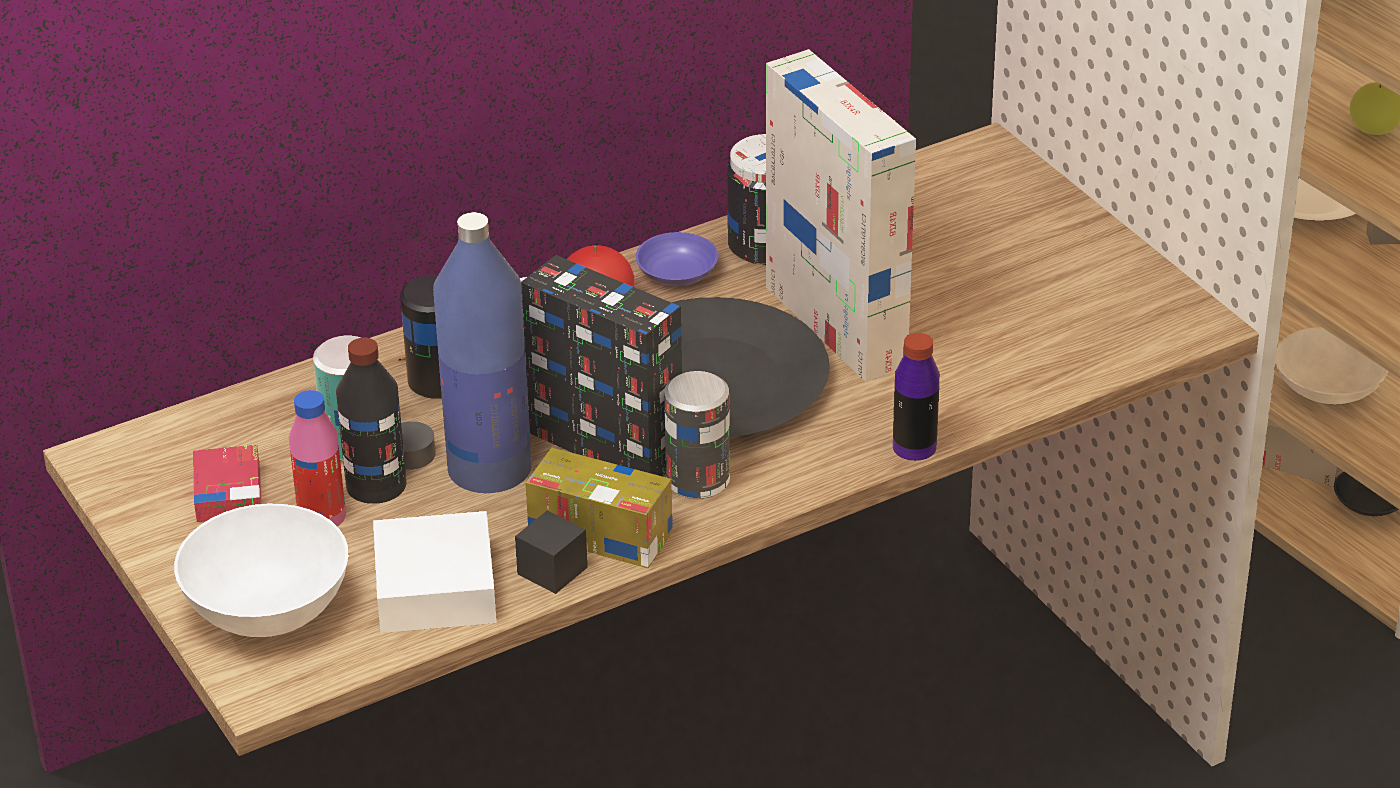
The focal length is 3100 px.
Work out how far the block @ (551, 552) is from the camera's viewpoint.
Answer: 3.05m
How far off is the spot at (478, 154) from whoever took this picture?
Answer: 3.65m
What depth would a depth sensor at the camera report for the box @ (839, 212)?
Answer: 3.27m
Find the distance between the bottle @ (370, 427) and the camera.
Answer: 3.13m
